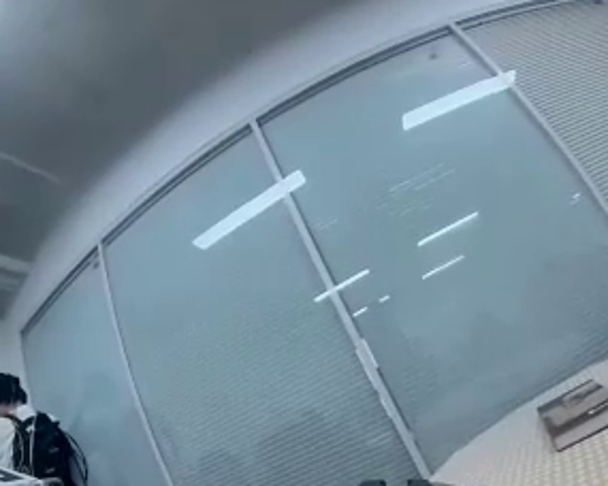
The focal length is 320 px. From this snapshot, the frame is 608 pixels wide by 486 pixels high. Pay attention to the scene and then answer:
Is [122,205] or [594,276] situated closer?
[594,276]

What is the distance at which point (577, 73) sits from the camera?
3.803ft

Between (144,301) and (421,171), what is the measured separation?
1.417 meters

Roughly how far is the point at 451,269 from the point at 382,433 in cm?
65.1

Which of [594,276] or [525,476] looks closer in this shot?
[525,476]

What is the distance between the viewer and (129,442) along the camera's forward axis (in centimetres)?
139.4

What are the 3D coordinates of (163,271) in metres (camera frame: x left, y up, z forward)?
(0.689, -0.119, 1.595)

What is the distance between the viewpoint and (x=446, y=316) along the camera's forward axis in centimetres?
103.2

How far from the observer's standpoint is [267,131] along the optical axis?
162.7 cm

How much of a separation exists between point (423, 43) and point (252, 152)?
0.992 metres

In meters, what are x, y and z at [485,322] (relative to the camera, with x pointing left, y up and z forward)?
(-0.622, -0.259, 0.973)

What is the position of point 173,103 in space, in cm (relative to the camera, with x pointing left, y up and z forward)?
(79.9, 85.5, 199.9)

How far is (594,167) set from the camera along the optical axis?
3.255 ft

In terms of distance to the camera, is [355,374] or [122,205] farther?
[122,205]

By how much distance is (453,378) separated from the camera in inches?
37.40

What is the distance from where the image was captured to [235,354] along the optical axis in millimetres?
1295

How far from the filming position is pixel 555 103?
1.146 m

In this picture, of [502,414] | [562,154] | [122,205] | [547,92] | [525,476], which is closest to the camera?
[525,476]

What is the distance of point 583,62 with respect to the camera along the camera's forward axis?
3.827 feet

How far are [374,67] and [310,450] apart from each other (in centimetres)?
173.8

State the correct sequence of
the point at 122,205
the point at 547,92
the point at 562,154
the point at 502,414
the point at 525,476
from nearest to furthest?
the point at 525,476, the point at 502,414, the point at 562,154, the point at 547,92, the point at 122,205

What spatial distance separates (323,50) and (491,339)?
5.381 feet

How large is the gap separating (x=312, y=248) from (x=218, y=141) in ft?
2.639
